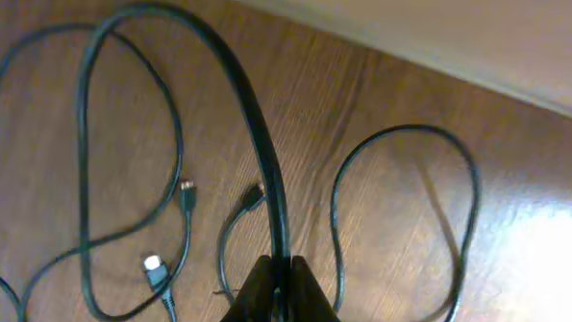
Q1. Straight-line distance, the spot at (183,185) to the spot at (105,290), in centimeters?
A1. Close to 14.3cm.

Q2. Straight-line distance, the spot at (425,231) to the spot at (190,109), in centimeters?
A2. Close to 25.8cm.

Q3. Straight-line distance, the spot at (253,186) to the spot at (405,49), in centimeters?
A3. Close to 19.5cm.

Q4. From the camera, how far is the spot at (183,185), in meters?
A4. Looks like 0.318m.

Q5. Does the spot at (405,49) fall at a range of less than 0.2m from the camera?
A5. nope

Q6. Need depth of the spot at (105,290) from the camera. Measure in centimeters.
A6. Somewhere near 32.9cm.

